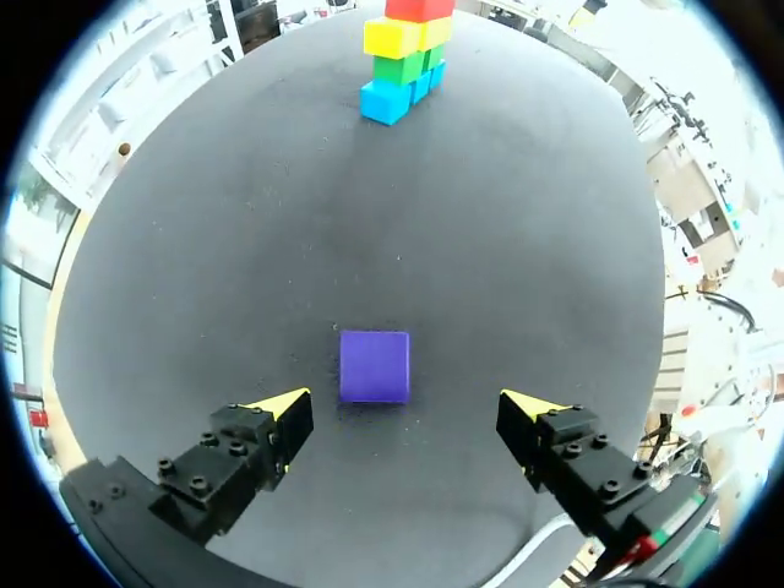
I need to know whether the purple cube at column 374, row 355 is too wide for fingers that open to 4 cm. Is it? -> No.
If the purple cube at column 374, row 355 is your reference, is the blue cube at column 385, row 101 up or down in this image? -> Up.
